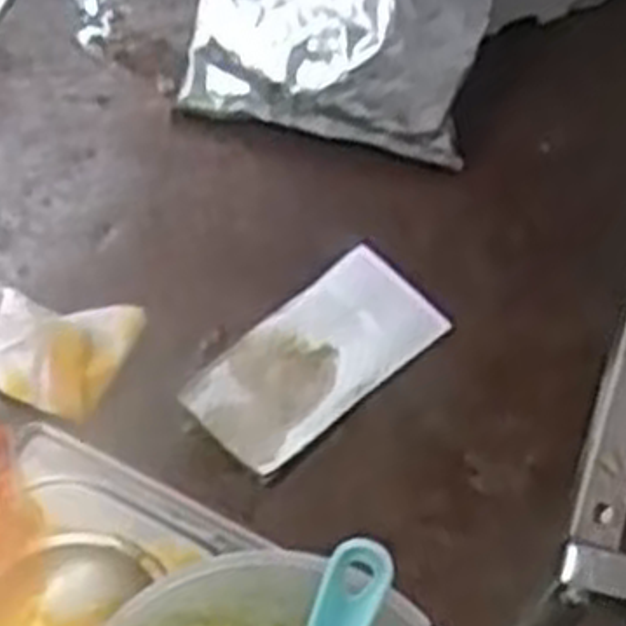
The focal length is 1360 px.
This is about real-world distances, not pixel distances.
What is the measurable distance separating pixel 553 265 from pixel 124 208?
241 mm

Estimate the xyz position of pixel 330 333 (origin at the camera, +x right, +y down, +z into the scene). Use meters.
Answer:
(0.009, 0.011, 0.733)

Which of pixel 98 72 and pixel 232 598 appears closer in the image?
pixel 232 598

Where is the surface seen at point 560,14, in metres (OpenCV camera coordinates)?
(0.150, -0.181, 0.861)

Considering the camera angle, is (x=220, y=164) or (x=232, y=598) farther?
(x=220, y=164)

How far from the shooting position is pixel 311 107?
0.778 m

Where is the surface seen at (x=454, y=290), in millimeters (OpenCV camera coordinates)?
(77, -12, 752)

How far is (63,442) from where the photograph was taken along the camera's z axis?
690 mm

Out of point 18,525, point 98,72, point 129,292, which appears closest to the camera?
point 18,525

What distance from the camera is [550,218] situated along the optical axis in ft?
2.534

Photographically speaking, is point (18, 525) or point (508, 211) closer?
point (18, 525)

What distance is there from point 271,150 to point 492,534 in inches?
10.12

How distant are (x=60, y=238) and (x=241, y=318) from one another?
4.71 inches

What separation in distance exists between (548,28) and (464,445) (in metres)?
0.288

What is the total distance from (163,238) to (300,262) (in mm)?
78

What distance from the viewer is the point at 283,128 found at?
785 mm

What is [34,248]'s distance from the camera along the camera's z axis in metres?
0.758

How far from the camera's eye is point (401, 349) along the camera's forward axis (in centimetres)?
73.3

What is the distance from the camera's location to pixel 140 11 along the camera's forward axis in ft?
2.757

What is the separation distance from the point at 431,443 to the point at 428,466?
14 millimetres

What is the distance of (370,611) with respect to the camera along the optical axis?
52.4 centimetres

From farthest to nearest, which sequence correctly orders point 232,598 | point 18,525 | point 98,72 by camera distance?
point 98,72 > point 18,525 > point 232,598

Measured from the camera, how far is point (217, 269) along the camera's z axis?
2.447 feet
